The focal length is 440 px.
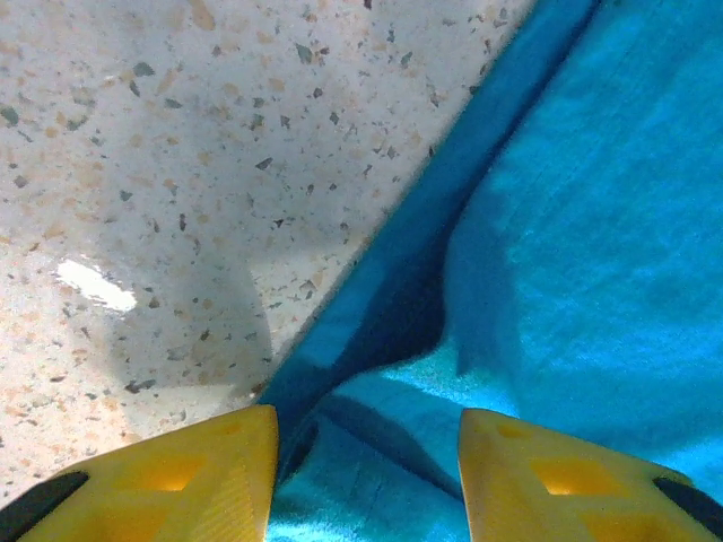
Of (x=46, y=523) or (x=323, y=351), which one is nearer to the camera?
(x=46, y=523)

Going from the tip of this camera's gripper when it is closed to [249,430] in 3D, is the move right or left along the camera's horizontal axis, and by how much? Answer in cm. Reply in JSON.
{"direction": "left", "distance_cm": 2.1}

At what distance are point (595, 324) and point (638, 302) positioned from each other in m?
0.013

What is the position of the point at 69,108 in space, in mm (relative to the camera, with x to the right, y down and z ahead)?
(-53, -29, 78)

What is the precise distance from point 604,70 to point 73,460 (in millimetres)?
147

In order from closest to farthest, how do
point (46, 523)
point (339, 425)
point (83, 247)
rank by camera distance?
point (46, 523)
point (83, 247)
point (339, 425)

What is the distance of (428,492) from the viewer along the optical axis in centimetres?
11.2

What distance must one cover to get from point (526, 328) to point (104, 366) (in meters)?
0.099

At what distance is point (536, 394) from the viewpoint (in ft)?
0.386

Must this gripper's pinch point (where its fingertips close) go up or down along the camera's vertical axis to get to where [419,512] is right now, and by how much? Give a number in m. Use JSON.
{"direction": "down", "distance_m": 0.026}

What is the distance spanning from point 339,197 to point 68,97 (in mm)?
53

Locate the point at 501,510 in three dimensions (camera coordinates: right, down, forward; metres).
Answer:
(0.021, 0.037, 0.067)

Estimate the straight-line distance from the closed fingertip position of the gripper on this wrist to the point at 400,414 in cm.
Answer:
1.7

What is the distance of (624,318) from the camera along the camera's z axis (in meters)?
0.115

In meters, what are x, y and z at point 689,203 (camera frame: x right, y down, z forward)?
(0.082, -0.017, 0.108)

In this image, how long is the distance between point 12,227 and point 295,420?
71 millimetres

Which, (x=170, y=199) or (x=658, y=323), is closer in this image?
(x=170, y=199)

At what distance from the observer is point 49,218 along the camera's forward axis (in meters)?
0.083

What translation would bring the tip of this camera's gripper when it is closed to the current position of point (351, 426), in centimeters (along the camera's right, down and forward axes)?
(-0.4, 0.4, 1.4)

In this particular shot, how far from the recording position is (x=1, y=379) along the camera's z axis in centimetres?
9.1

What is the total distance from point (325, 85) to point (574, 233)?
0.067m

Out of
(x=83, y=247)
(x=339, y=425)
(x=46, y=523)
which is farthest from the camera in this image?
(x=339, y=425)

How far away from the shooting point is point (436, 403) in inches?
4.27

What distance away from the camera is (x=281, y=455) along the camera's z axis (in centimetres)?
10.4

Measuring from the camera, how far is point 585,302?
111 mm

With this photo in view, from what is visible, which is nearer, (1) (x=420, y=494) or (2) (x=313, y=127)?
(2) (x=313, y=127)

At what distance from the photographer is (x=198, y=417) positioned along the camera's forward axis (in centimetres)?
10.3
